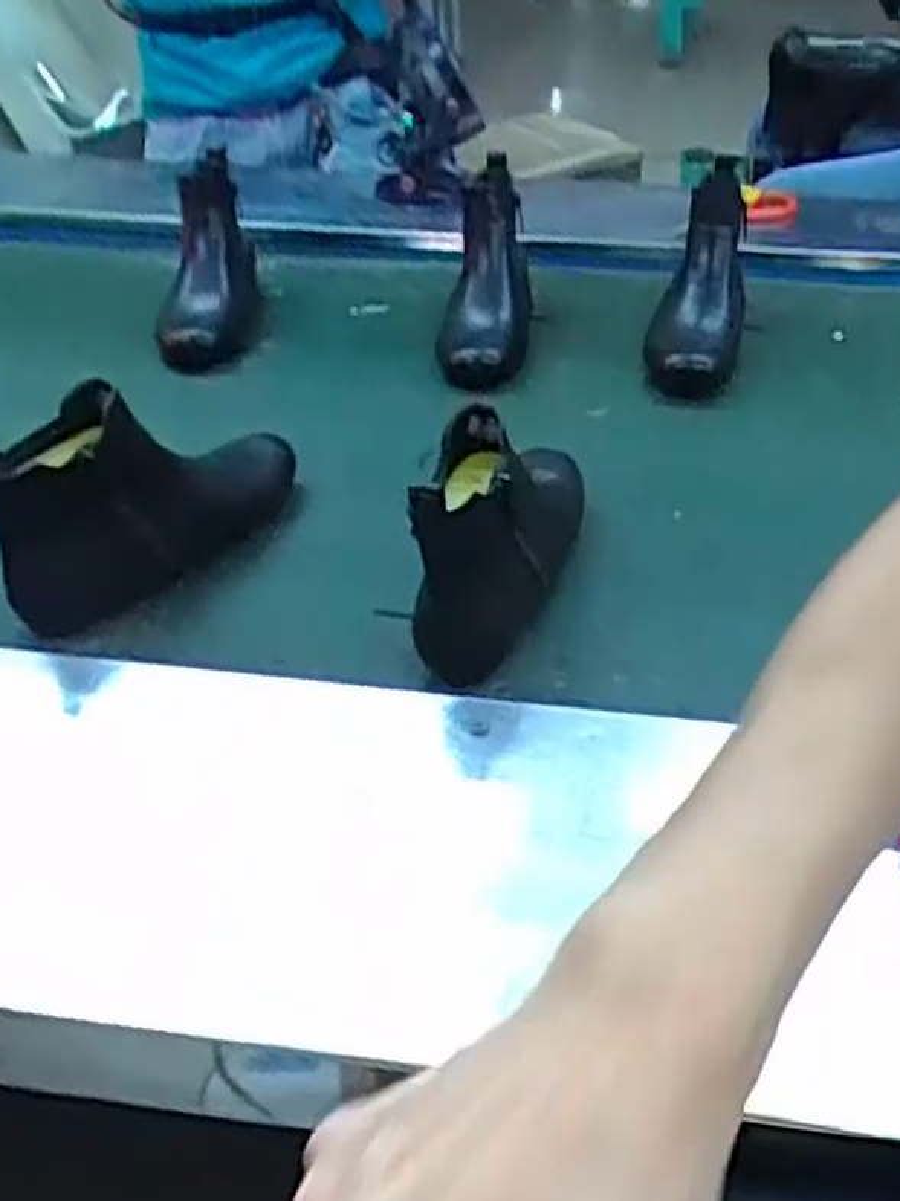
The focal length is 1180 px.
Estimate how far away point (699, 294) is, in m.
1.043
